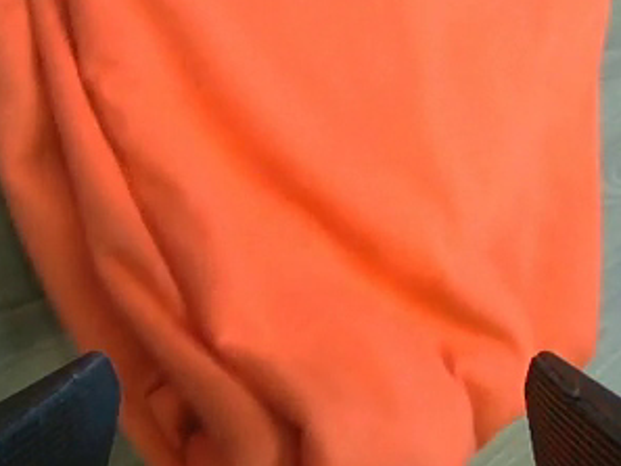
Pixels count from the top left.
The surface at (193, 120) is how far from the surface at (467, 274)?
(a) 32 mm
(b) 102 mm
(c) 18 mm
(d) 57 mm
(b) 102 mm

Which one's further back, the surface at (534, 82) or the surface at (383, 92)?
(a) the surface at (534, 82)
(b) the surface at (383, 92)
(a) the surface at (534, 82)

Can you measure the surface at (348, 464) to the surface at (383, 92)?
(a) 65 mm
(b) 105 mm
(b) 105 mm

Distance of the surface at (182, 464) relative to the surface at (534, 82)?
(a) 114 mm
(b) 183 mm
(b) 183 mm

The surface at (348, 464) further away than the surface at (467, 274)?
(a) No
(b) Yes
(a) No

